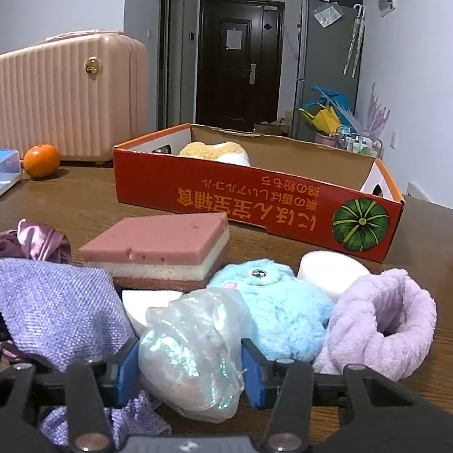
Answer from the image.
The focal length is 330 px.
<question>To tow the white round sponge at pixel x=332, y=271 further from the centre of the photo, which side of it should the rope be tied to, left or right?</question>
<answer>right</answer>
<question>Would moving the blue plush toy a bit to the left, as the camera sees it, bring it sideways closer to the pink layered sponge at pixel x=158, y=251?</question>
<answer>yes</answer>
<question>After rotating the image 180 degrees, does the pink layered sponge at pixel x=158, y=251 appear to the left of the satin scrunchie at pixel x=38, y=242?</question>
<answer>yes</answer>
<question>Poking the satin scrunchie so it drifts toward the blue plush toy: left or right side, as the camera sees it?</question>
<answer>left</answer>
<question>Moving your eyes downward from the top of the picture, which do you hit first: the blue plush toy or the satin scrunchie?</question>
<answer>the satin scrunchie</answer>
